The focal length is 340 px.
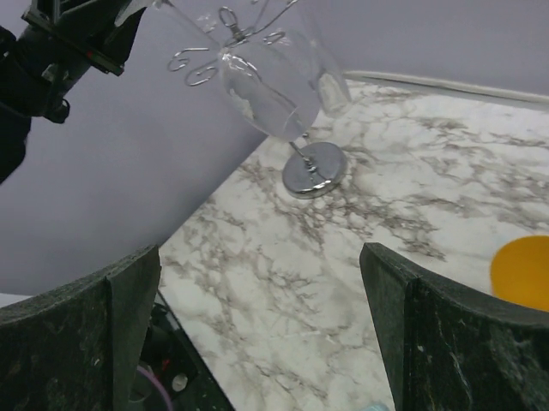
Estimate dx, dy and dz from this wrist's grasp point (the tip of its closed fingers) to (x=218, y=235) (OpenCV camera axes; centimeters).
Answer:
(-12.3, 4.6, 60.9)

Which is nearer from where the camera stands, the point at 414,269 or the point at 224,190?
the point at 414,269

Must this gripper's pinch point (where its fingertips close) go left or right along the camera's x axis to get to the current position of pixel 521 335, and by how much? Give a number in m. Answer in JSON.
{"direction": "right", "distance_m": 0.047}

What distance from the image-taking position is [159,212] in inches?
33.24

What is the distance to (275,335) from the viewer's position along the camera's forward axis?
0.55m

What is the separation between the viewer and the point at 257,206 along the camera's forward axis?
0.76 meters

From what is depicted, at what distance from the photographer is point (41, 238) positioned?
70.8cm

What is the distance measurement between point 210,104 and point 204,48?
126 millimetres

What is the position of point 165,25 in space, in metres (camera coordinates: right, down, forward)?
(-0.226, -0.374, 0.687)

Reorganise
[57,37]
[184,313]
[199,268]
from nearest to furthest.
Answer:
[57,37]
[184,313]
[199,268]

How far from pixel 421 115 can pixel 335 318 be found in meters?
0.45

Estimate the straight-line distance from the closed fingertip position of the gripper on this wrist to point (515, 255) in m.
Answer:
0.28

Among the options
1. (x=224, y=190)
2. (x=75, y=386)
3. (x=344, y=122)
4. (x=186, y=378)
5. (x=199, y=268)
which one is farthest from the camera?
(x=224, y=190)

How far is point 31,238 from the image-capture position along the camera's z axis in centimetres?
69.6

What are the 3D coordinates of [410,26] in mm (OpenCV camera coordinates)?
(274, -370, 682)

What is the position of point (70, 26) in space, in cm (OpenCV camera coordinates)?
(-16.4, -14.5, 26.6)

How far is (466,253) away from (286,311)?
0.29m

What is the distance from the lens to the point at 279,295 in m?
0.59

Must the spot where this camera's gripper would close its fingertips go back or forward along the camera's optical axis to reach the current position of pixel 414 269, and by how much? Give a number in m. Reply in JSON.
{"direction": "back", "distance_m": 0.041}

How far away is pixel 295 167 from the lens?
0.74 meters

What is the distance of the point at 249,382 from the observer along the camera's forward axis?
20.73 inches

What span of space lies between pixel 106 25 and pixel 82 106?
0.46 m

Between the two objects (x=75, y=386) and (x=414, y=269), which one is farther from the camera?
(x=414, y=269)

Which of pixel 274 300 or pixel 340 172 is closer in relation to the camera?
pixel 274 300

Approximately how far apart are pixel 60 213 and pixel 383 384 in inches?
27.31

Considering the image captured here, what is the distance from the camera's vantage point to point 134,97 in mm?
705

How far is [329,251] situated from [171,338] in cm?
34.0
